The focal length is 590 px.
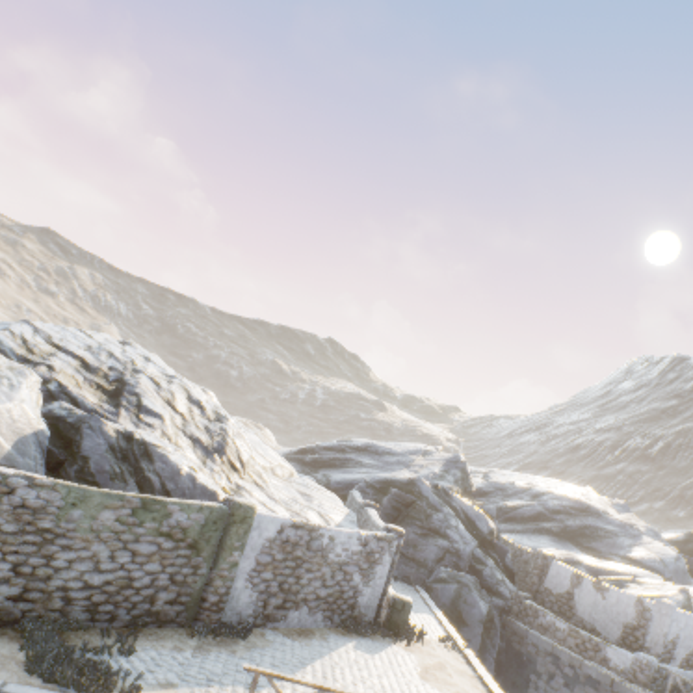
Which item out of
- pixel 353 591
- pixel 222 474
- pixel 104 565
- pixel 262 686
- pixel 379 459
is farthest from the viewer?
pixel 379 459

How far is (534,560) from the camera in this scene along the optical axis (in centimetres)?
2645

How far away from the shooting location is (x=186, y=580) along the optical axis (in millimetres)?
14063

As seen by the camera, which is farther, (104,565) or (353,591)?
(353,591)

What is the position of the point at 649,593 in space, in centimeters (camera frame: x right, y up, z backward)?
(1434, -1181, -2558)

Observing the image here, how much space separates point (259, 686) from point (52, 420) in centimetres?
963

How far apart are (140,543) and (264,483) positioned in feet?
34.0

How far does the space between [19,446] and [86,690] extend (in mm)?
6691

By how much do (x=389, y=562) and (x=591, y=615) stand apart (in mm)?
10922

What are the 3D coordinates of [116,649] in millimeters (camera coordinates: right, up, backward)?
(-4686, -6317, -12047)

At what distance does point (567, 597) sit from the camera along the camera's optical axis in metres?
24.0

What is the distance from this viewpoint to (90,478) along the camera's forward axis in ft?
50.4

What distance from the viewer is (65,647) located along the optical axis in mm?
11051

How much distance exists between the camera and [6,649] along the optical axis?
1096 centimetres

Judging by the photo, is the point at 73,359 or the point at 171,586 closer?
the point at 171,586

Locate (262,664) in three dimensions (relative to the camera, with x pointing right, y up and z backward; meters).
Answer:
(-1.90, -7.40, -13.12)

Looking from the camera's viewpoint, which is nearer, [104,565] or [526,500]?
[104,565]

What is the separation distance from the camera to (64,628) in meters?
12.2

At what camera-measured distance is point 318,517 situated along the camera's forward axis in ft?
75.9

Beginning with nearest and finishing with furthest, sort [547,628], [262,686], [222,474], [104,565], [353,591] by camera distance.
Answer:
[262,686] → [104,565] → [353,591] → [222,474] → [547,628]

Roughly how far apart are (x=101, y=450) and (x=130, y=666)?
6.06m

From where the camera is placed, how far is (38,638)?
37.6 feet

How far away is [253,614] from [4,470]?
23.2 ft
